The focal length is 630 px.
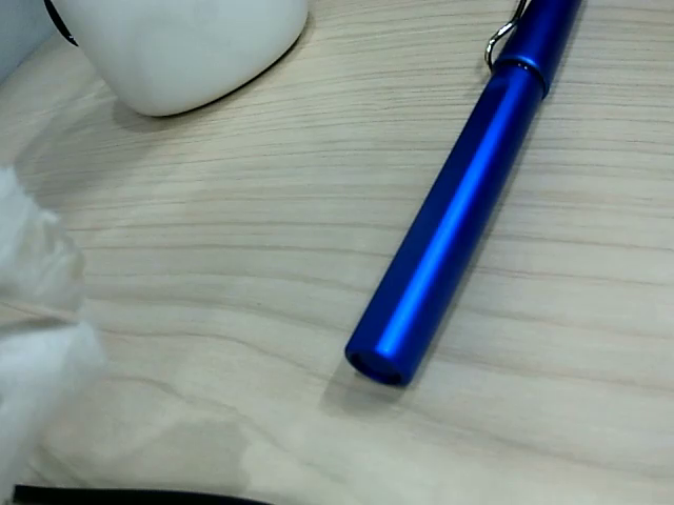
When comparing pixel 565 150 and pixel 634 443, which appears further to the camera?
pixel 565 150

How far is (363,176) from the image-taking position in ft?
0.420

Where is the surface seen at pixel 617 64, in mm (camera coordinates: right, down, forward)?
(57, -46, 124)

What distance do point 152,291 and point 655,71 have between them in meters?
0.122

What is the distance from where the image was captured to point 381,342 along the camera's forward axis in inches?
3.40

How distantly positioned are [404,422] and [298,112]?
0.306 ft

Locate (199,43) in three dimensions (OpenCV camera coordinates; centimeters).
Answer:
(-4.6, -6.1, 15.6)

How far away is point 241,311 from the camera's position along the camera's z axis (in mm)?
115

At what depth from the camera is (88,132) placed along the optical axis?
206mm

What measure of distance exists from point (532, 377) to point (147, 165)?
0.127 metres

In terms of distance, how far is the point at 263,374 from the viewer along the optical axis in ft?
0.340

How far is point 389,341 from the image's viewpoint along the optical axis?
0.283 ft

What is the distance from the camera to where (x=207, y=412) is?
102mm

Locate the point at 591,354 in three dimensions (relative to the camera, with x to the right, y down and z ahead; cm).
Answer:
(3.2, 1.3, 8.4)

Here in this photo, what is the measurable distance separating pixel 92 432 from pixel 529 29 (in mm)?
123

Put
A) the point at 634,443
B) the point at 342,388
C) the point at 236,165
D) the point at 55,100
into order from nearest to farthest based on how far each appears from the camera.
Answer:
the point at 634,443 → the point at 342,388 → the point at 236,165 → the point at 55,100

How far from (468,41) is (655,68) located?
5.1 centimetres

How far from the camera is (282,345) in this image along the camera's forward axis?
10.6cm

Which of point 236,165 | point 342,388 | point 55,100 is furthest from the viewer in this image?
point 55,100

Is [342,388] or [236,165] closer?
[342,388]

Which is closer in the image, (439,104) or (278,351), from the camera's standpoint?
(278,351)

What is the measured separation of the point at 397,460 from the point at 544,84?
0.079m

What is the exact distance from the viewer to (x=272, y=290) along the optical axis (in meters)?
0.116
